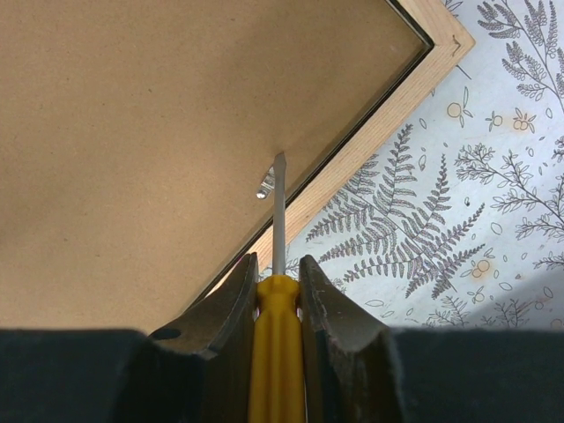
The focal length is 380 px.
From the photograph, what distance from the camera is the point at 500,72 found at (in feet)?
0.701

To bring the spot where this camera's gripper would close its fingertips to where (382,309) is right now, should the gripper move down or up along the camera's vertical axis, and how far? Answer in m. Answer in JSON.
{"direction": "down", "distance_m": 0.047}

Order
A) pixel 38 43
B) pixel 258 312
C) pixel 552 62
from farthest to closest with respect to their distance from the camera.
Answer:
1. pixel 552 62
2. pixel 38 43
3. pixel 258 312

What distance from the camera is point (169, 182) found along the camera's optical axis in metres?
0.214

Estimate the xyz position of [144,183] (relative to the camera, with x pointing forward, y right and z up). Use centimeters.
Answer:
(21.4, -7.8, 1.6)

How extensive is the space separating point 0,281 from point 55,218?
0.058 meters

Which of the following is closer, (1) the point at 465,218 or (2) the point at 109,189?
(2) the point at 109,189

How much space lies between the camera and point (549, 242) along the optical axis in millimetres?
249

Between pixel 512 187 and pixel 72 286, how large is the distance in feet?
0.916

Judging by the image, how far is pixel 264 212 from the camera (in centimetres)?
22.3

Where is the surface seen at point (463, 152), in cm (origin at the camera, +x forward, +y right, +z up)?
(22.7, 10.8, 3.5)

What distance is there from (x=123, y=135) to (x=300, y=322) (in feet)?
0.488

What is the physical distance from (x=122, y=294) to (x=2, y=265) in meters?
0.073

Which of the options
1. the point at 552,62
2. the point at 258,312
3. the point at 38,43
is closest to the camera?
the point at 258,312

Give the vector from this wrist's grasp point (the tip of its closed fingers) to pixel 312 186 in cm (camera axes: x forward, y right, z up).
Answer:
(6.1, 1.8, 3.4)

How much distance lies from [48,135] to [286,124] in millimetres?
128

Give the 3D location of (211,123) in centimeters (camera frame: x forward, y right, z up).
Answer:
(20.5, -3.8, 4.7)

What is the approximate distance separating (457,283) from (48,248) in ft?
0.854

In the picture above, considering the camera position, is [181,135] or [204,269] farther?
[204,269]

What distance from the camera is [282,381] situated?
96 mm

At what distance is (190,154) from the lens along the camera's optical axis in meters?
0.210

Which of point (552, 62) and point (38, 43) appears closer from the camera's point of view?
point (38, 43)

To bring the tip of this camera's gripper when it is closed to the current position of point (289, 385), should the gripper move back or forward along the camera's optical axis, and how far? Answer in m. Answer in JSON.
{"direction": "back", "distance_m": 0.054}

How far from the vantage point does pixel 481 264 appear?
25.2 cm

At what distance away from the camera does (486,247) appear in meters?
0.248

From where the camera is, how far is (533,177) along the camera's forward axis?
23.4cm

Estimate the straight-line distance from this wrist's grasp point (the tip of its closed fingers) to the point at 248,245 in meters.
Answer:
0.083
